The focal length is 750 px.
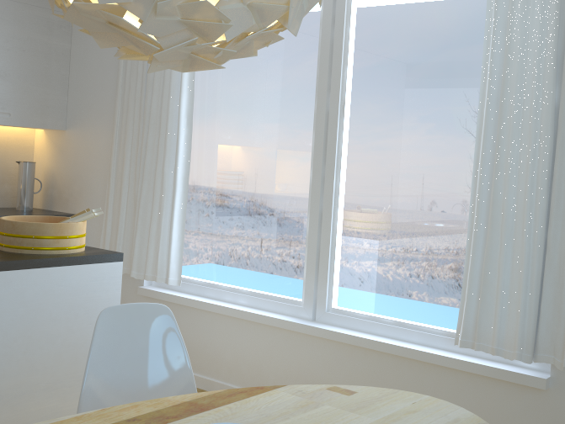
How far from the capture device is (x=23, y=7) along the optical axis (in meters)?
5.19

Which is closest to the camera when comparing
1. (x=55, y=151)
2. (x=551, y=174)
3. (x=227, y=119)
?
(x=551, y=174)

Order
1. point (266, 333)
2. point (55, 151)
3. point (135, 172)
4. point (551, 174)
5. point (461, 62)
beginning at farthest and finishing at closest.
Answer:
point (55, 151) > point (135, 172) > point (266, 333) > point (461, 62) > point (551, 174)

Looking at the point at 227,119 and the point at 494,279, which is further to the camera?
the point at 227,119

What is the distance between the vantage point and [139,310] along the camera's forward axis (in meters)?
2.63

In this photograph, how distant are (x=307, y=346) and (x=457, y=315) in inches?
35.3

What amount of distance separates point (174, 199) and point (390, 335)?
64.5 inches

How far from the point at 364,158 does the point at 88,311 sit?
1608 mm

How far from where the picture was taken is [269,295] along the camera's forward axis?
4.43 meters

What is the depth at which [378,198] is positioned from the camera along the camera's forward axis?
395cm

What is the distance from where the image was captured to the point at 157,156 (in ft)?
15.6

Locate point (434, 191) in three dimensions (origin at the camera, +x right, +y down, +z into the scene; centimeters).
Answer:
(77, -10, 374)

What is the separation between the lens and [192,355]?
472cm

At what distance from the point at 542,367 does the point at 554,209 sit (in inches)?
29.2

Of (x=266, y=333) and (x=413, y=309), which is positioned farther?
(x=266, y=333)

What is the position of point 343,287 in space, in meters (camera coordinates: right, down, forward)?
(0.34, 0.41, 4.10)

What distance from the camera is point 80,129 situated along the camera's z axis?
544cm

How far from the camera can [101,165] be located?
17.3 ft

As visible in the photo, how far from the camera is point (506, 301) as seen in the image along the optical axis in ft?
10.8

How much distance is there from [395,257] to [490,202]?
0.71m

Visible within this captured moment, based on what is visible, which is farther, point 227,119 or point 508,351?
point 227,119

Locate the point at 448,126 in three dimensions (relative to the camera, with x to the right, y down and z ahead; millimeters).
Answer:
(832, -428, 3682)

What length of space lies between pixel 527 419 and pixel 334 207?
1472mm
